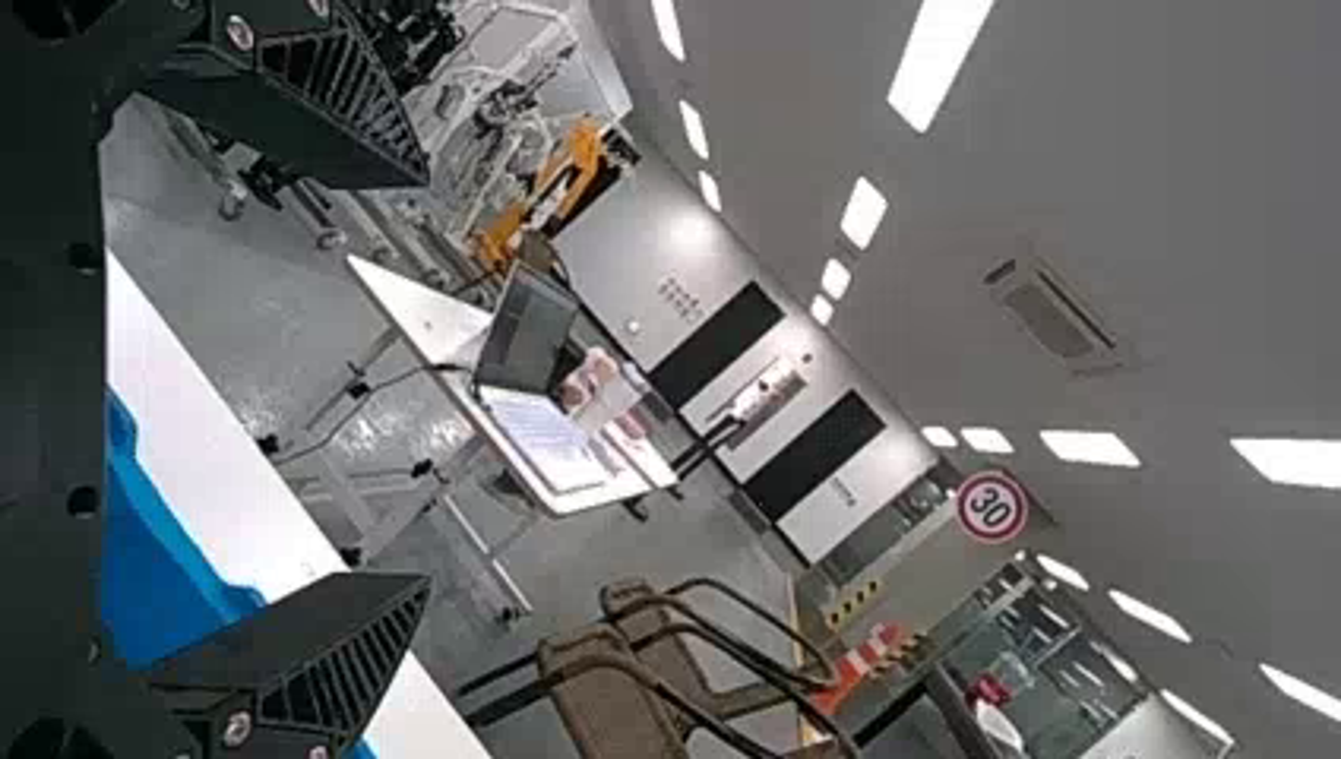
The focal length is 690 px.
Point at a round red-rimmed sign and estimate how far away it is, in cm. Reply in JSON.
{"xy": [994, 507], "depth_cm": 455.5}
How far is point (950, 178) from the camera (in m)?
3.89
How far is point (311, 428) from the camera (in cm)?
128.5
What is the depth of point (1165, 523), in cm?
489.9
